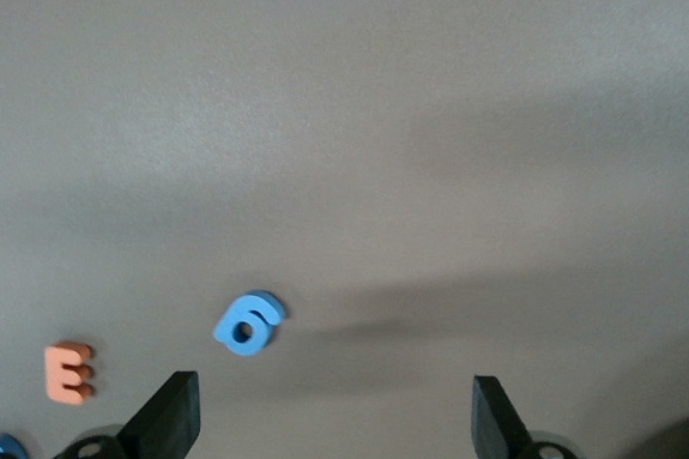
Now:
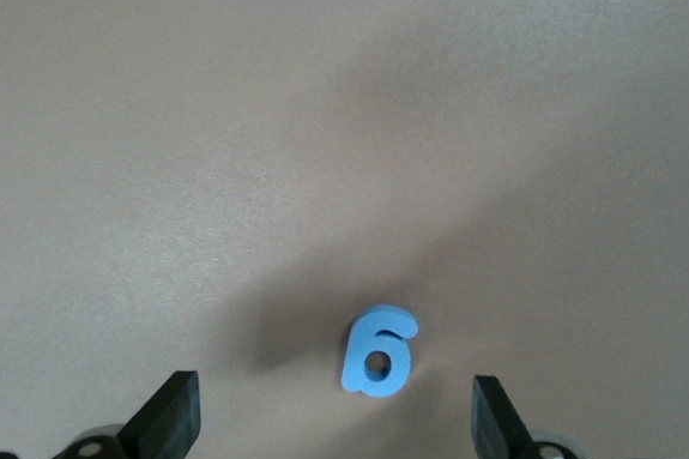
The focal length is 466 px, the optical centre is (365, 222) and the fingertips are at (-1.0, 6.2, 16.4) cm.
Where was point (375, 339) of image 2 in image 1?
[247, 314]
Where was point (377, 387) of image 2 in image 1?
[238, 347]
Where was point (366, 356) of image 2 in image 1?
[236, 323]
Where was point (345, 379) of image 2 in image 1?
[216, 331]
